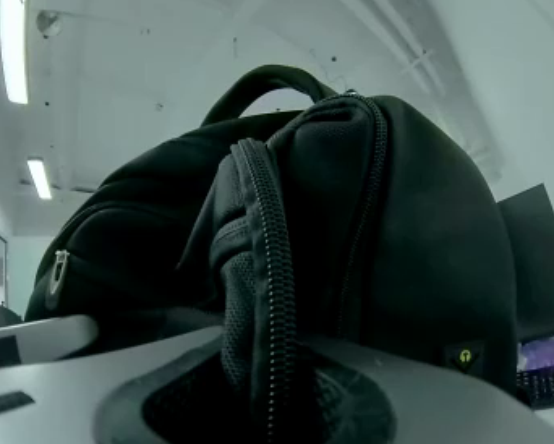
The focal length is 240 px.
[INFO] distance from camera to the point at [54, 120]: 7.7ft
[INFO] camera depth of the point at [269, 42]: 6.9ft
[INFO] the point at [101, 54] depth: 5.8ft
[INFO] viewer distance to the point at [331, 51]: 7.7ft
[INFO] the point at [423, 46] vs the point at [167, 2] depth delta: 1.3ft
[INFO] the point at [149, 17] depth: 5.1ft
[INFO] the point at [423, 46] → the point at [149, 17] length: 8.4ft
